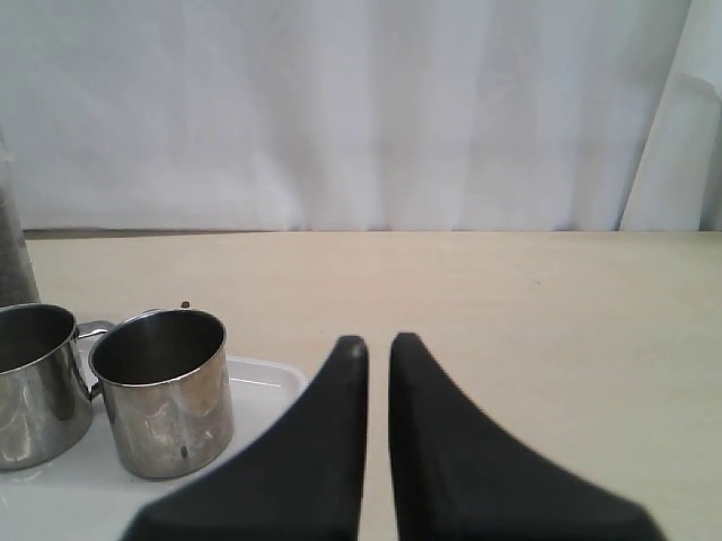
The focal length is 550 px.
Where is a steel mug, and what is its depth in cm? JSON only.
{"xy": [46, 411], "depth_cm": 36.4}
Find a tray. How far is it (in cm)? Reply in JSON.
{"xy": [79, 496], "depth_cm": 35.0}
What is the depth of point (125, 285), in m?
0.60
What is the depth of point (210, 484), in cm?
6.1
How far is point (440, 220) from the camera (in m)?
0.72
